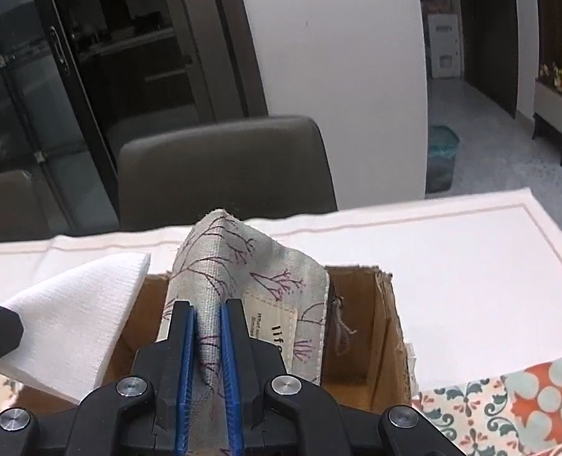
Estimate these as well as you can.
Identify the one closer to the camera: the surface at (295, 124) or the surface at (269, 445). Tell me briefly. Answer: The surface at (269, 445), I think.
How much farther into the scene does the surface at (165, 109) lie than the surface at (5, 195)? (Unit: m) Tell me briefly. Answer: It's 2.612 meters farther away.
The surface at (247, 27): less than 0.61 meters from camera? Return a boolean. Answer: false
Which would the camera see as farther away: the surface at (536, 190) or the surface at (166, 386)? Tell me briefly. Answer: The more distant is the surface at (536, 190).
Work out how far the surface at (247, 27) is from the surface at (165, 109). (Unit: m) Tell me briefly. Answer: Around 2.343 meters.
